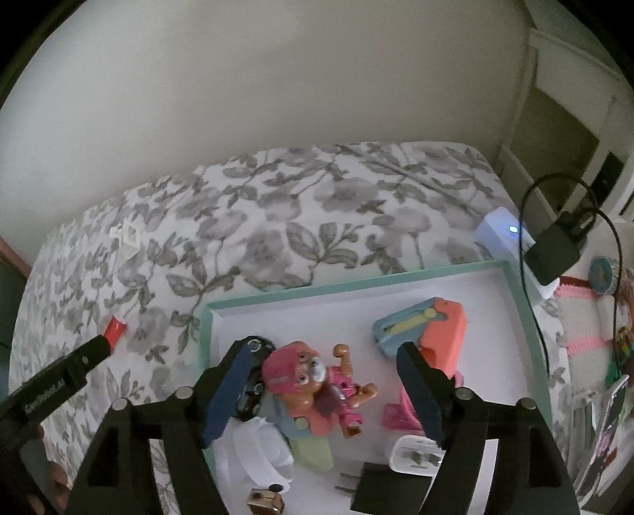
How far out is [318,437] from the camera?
152 mm

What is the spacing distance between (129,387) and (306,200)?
1.023ft

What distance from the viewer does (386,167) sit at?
0.995 feet

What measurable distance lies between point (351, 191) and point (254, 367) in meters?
0.225

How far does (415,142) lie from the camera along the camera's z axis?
33.4 cm

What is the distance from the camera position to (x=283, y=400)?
13.9 cm

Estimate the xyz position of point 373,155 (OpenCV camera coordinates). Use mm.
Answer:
(76, -181, 319)

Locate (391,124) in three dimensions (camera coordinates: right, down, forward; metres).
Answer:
(0.121, -0.266, 0.346)

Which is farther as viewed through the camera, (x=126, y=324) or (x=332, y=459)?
(x=126, y=324)

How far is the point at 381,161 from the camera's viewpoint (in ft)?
1.020

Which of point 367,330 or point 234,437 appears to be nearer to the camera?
point 234,437

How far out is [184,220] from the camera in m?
0.297

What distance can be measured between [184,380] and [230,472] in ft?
0.324

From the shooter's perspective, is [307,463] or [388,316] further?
[388,316]

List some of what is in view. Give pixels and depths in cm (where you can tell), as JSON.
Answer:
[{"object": "black plug", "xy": [373, 491]}, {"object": "black key fob", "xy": [254, 380], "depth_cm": 17.1}, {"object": "teal-rimmed white tray", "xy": [357, 285], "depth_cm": 20.1}, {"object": "white wad", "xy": [258, 448], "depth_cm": 12.6}, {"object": "red packet", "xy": [115, 329], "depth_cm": 21.2}, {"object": "black adapter", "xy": [555, 254]}]

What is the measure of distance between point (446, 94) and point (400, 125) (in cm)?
10.7

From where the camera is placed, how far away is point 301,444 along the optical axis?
0.494 ft

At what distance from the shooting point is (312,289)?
0.657ft
